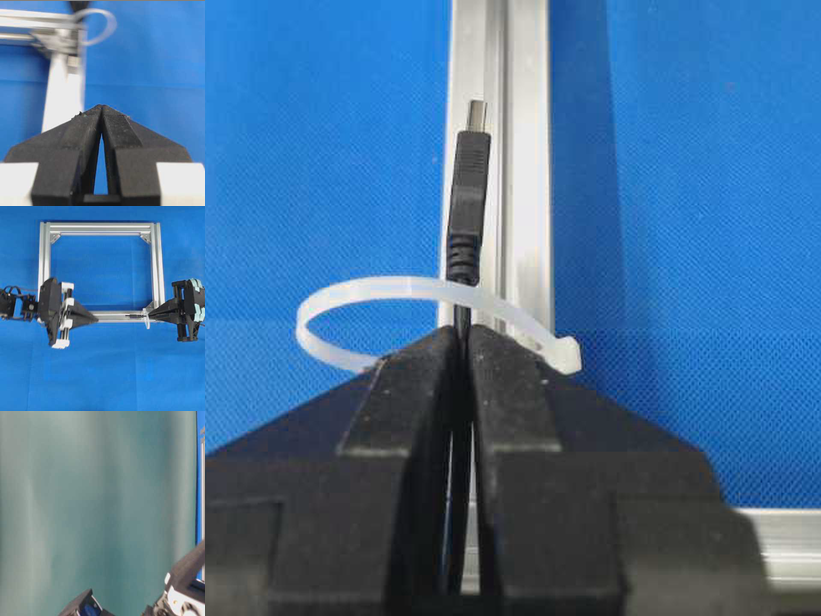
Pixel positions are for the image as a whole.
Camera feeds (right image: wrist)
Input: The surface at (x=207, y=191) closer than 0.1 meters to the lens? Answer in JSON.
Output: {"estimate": false}
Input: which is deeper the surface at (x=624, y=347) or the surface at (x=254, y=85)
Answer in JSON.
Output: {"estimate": "surface at (x=254, y=85)"}
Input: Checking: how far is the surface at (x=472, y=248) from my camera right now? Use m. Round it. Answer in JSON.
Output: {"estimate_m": 0.16}
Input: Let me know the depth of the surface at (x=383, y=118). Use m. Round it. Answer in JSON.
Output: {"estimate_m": 0.27}
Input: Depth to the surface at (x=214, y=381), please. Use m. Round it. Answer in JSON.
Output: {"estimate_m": 0.23}
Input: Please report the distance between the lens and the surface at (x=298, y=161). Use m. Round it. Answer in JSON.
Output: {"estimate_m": 0.27}
